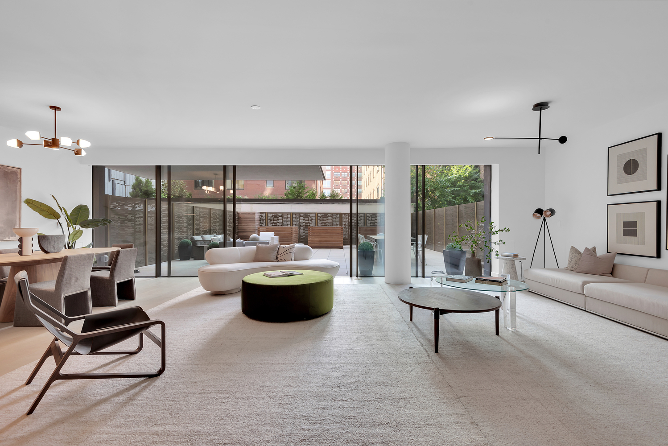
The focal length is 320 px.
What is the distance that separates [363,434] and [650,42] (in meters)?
3.89

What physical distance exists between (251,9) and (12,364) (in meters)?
3.52

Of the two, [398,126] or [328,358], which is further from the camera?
[398,126]

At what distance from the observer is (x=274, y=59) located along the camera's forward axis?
307cm

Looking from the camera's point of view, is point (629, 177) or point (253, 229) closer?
point (629, 177)

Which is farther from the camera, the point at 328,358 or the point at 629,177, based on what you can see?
the point at 629,177

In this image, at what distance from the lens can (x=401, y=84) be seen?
3.64m

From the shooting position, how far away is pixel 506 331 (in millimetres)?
3549

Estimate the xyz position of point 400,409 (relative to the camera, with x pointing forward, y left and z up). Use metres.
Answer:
(2.05, -0.43, -1.20)

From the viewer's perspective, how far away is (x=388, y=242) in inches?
247

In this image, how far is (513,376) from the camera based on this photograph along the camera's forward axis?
2.48 m

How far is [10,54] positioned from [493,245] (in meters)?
7.56

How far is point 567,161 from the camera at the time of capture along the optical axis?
5.85 m

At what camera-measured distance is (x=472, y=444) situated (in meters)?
1.73

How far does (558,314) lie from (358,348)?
9.65 feet

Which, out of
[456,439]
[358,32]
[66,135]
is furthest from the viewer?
[66,135]

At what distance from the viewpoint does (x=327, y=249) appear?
11695 millimetres

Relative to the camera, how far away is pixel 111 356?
9.30 ft

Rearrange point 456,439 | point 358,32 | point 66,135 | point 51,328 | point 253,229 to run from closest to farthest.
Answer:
point 456,439 → point 51,328 → point 358,32 → point 66,135 → point 253,229

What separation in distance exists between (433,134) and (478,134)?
2.66ft

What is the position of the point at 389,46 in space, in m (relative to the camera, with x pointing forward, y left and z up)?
(2.84, -0.50, 1.58)

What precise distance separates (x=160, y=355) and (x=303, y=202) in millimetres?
9224

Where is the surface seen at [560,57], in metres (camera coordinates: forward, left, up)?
(2.98, -2.12, 1.55)
